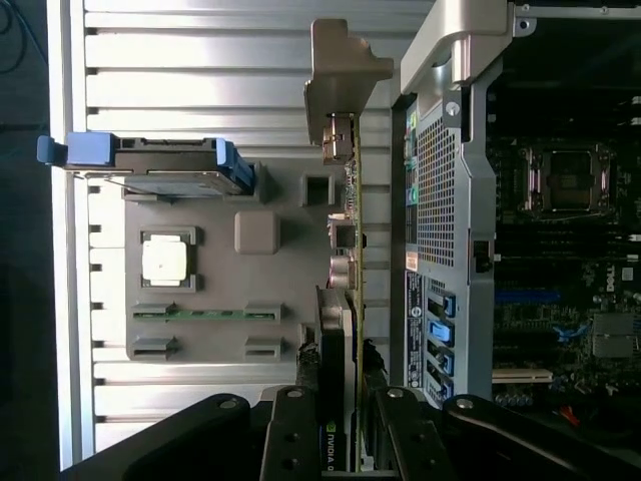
closest to lens, point x=464, y=296 or the gpu near x=337, y=341 - the gpu near x=337, y=341
range point x=319, y=301 to point x=324, y=261 - 25.6 cm
point x=319, y=301 distance to camera - 15.1 cm
point x=324, y=261 distance from viewpoint - 40.6 cm
range delta point x=50, y=394 minus point x=637, y=180 - 89.4 cm
depth reading for point x=16, y=123 - 126.1 cm
estimated depth of point x=25, y=325 - 128.8 cm
